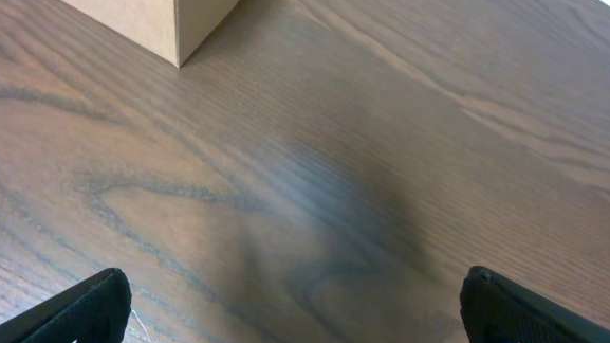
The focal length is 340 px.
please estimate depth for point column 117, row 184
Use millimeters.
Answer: 206 millimeters
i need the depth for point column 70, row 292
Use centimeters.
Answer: 7.6 centimeters
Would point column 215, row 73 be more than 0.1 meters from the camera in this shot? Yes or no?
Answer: yes
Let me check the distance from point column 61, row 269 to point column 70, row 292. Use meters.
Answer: 0.133 meters
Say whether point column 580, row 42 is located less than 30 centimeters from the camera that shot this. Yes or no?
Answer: no
